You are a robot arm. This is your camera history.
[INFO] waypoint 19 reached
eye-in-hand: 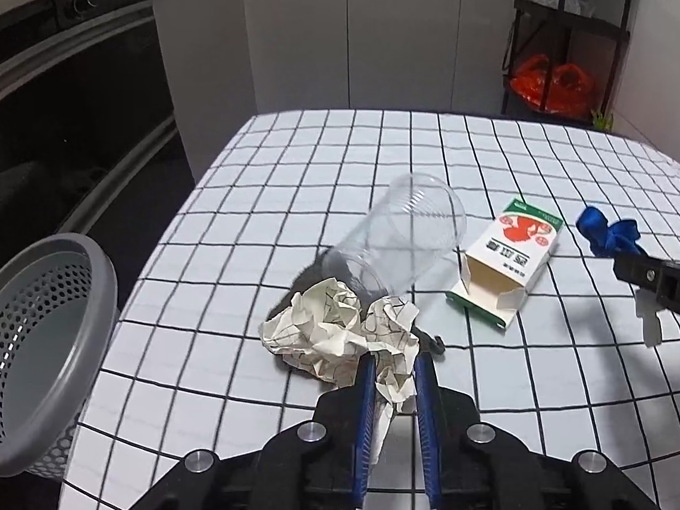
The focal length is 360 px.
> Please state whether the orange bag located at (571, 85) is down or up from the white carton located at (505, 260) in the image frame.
up
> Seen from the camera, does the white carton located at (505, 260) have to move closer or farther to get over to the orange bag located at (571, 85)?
farther
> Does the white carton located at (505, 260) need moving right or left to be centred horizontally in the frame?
left
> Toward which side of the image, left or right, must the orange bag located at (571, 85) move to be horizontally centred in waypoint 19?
left
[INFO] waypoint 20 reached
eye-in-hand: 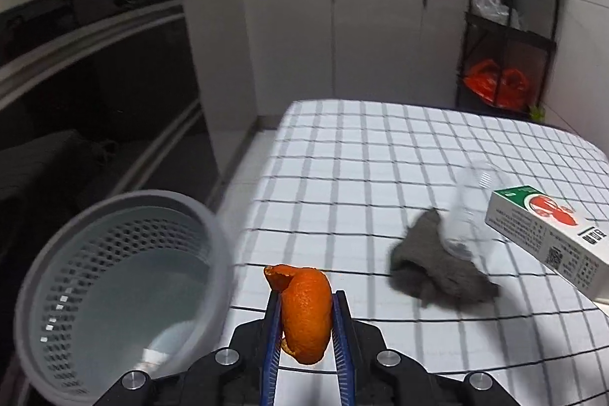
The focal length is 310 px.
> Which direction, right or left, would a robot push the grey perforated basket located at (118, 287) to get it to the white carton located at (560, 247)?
right
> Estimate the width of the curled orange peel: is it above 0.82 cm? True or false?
true
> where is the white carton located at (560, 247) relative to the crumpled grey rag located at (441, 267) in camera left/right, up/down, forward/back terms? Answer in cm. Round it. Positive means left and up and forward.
-3, 2, -10
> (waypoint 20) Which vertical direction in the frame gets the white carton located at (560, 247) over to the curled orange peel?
down
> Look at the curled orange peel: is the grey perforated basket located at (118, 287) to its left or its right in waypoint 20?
left
